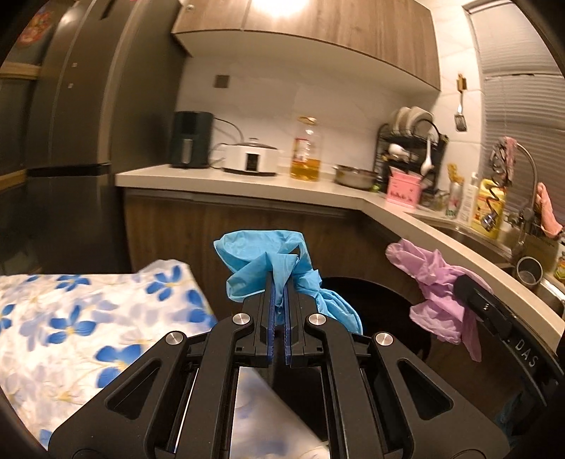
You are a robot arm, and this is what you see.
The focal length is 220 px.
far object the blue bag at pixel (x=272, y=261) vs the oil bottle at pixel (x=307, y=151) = oil bottle
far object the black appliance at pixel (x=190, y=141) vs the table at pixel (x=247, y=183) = black appliance
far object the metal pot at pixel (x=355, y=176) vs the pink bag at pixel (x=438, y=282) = metal pot
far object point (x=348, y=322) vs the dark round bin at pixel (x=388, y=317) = dark round bin at pixel (x=388, y=317)
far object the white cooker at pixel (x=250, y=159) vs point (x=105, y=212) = white cooker at pixel (x=250, y=159)
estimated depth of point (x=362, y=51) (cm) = 75.7
